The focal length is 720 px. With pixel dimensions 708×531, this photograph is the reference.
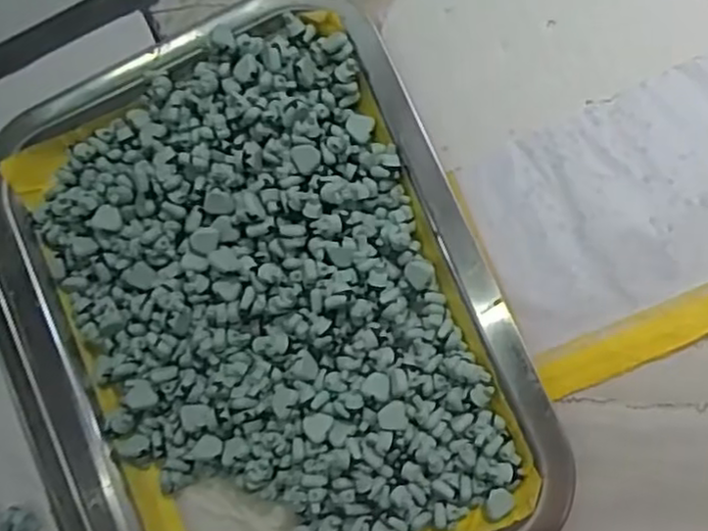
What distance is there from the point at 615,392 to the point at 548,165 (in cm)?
10.0

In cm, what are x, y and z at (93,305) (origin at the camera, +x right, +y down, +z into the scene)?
(-11.1, 1.7, 33.5)

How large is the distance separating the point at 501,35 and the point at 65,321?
0.23 meters

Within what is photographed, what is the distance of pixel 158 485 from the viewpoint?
1.088ft

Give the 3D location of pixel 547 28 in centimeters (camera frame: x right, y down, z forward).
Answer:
(8.4, -10.2, 30.4)

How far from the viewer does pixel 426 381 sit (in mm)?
296

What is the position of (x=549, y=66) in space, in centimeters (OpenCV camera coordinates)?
(8.4, -8.6, 30.2)

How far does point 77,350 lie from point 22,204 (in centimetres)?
7.2

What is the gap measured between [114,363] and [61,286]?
0.04 meters

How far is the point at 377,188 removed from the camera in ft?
0.99

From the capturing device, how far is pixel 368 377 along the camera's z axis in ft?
0.98

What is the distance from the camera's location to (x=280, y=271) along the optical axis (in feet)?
1.01

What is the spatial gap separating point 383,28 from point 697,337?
19.0 centimetres

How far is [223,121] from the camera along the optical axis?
322mm

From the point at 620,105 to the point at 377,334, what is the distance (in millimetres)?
140

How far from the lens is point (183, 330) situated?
0.32m

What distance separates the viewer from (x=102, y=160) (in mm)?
343

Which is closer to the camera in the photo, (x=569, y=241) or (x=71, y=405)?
(x=569, y=241)

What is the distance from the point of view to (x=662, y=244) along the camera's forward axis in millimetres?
281

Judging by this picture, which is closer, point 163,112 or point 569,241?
point 569,241

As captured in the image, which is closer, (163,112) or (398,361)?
(398,361)
